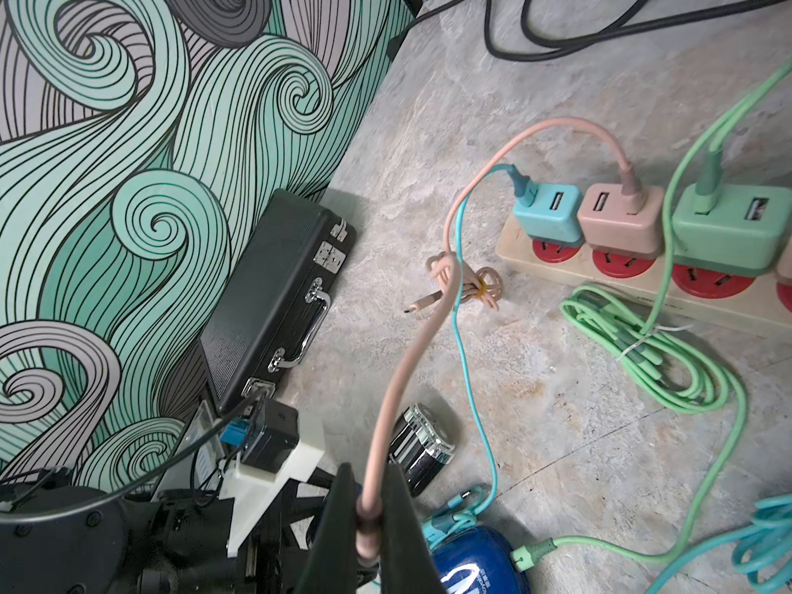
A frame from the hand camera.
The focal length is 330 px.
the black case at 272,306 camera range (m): 0.440
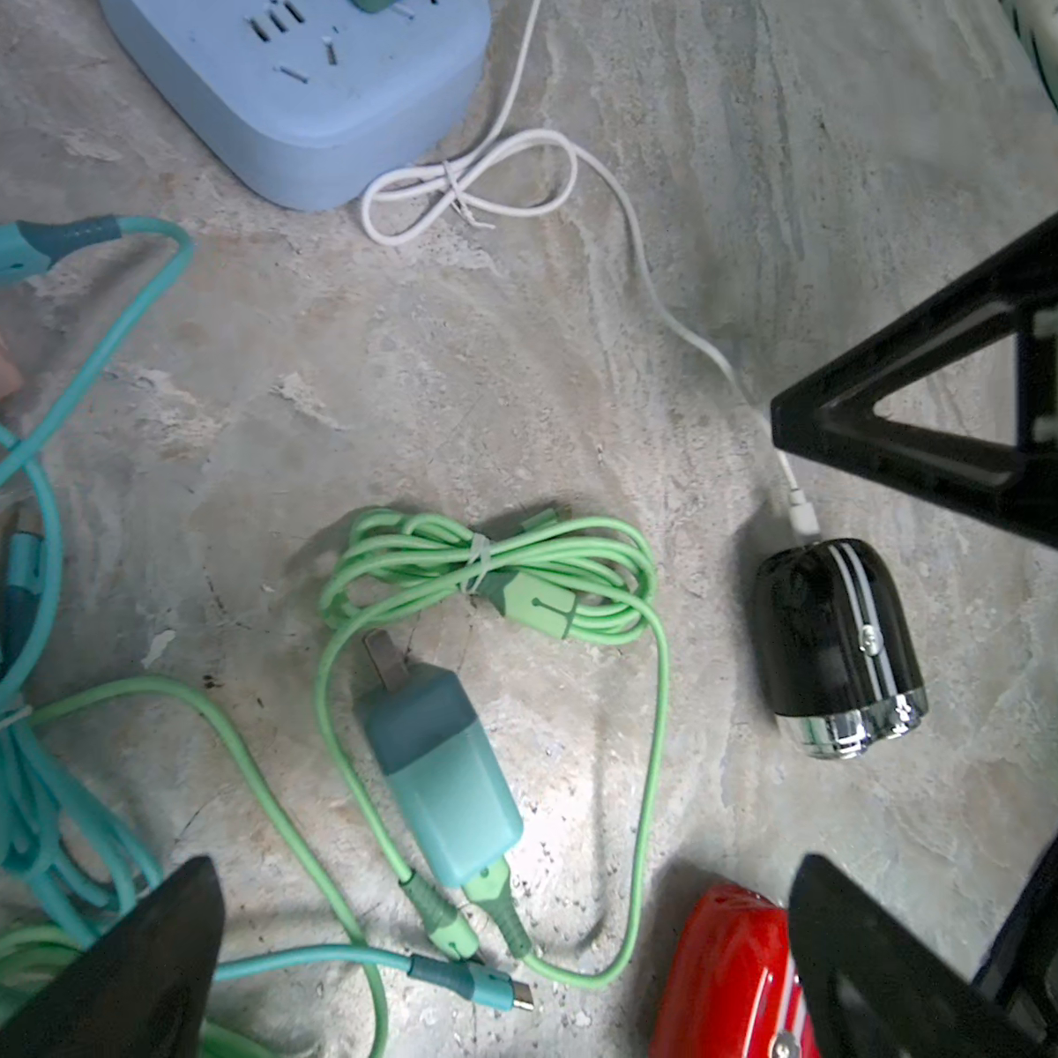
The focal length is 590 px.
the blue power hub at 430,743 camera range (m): 0.147
